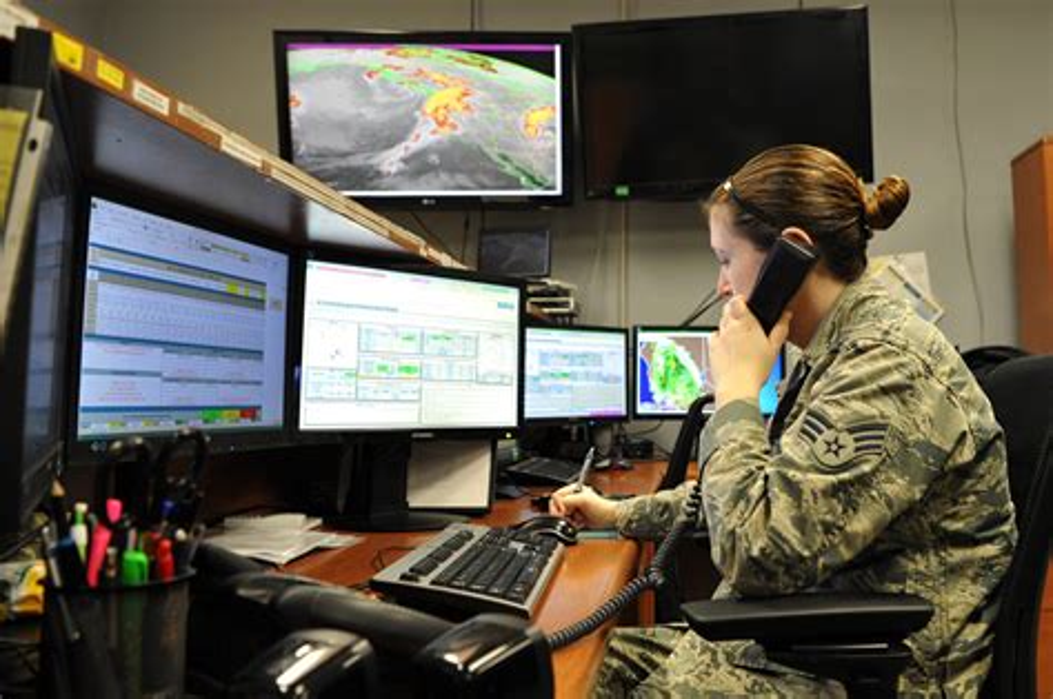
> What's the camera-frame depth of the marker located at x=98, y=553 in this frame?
approximately 116.8 centimeters
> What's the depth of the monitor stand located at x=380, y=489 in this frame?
approximately 230.4 centimeters
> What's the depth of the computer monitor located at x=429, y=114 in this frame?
approximately 405.3 centimeters
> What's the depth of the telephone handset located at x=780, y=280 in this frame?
approximately 181.7 centimeters
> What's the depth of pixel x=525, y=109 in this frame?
approximately 401.0 centimeters
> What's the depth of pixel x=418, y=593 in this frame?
approximately 159.6 centimeters
